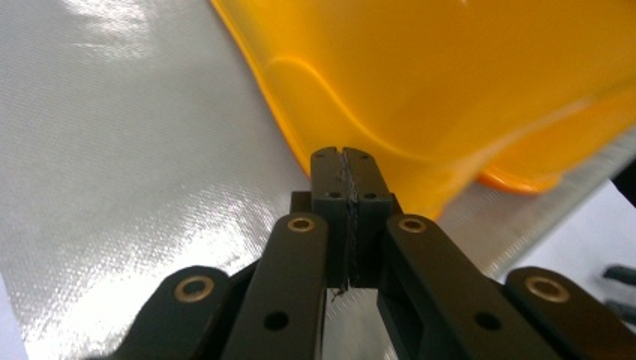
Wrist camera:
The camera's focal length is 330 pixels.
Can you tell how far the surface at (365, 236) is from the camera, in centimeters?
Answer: About 8.7 centimeters
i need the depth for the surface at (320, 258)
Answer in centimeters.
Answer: About 6.6 centimeters
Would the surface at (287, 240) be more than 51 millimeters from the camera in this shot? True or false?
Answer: True
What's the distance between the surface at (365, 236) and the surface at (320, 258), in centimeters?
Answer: About 2.5 centimeters
